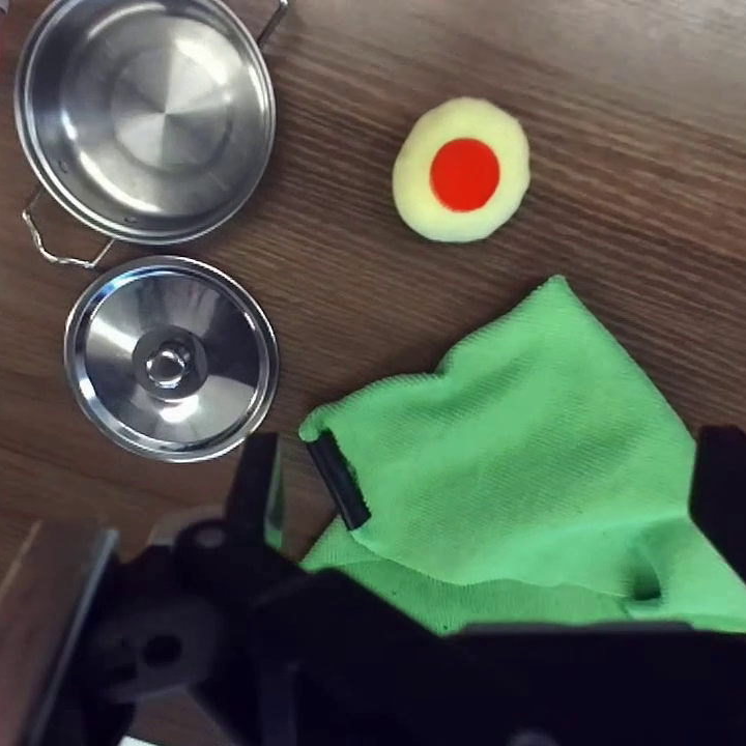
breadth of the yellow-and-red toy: 50 mm.
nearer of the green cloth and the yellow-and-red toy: The yellow-and-red toy.
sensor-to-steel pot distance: 310 mm.
